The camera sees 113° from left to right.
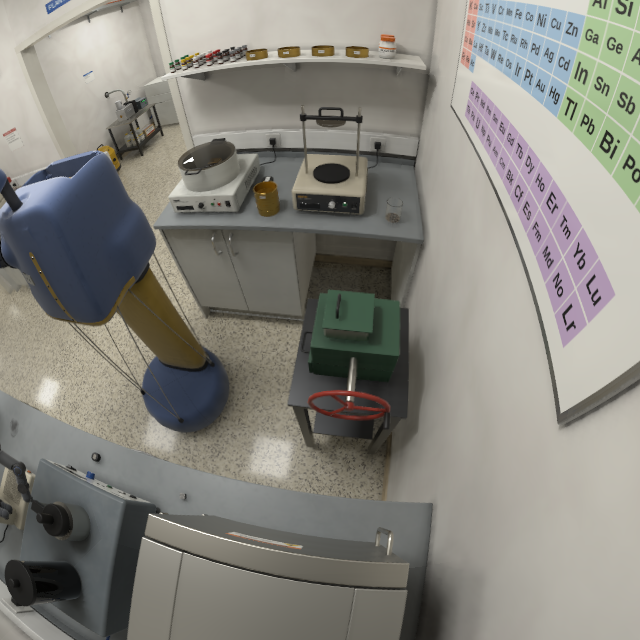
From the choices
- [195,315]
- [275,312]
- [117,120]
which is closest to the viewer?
[275,312]

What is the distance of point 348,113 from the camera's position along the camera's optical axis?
1.46 metres

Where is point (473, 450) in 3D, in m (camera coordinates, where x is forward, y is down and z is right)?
(0.585, 0.272, 0.320)

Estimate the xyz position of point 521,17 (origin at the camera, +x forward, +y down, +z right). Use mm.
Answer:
(315, -547, 365)

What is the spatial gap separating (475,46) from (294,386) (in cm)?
118.0

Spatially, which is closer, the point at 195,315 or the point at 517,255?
the point at 517,255

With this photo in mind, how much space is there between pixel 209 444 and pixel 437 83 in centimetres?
218.3

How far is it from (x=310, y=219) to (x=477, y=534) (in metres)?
1.30

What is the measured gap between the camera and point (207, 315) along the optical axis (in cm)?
220.3

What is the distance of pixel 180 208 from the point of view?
1430mm

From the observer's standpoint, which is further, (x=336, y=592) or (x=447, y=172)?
(x=447, y=172)

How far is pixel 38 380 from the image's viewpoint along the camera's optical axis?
6.326 feet

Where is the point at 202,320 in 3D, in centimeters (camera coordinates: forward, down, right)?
(220.1, 0.4, -83.7)

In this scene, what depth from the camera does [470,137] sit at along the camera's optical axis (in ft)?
2.28

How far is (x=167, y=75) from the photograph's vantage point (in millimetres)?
1109

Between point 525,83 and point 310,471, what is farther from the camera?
point 310,471

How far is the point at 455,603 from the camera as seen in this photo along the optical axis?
1.422 ft

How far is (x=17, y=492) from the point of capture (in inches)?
25.98

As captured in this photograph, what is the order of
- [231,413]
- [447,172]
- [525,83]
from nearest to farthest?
1. [525,83]
2. [447,172]
3. [231,413]

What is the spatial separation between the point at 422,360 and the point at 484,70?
998mm

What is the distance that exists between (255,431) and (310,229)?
1160mm

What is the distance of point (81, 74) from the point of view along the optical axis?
2604 millimetres

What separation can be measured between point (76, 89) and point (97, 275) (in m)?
4.31
